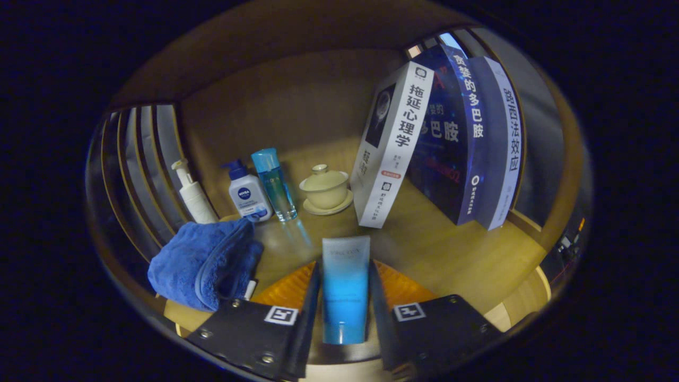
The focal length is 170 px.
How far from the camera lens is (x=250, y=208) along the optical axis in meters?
0.28

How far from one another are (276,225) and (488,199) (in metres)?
0.32

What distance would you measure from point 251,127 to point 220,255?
267 millimetres

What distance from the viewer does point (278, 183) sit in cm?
25.2

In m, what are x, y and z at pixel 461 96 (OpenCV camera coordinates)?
(0.120, -0.120, 0.117)

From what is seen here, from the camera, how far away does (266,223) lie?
28.8 cm

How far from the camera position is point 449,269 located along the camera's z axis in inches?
5.56

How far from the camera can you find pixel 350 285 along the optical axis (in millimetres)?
122

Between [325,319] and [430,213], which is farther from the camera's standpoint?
[430,213]

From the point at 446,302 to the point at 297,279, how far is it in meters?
0.10

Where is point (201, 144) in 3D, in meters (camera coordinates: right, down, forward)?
(-0.301, -0.130, 0.257)

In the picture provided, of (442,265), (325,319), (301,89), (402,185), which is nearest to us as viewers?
(325,319)

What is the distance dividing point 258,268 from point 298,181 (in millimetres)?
211

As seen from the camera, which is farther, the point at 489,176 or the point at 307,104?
the point at 307,104

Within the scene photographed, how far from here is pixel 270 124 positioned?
279 millimetres

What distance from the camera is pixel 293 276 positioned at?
0.12 metres

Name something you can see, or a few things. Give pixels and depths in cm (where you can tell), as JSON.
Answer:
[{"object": "countertop", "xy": [451, 254], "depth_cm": 15.8}, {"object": "clear blue bottle", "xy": [276, 183]}, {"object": "lidded cup", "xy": [324, 187], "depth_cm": 24.9}, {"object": "blue towel", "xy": [199, 262]}, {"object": "blue tube", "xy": [345, 286], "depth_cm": 12.2}]

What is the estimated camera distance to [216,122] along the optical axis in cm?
24.6
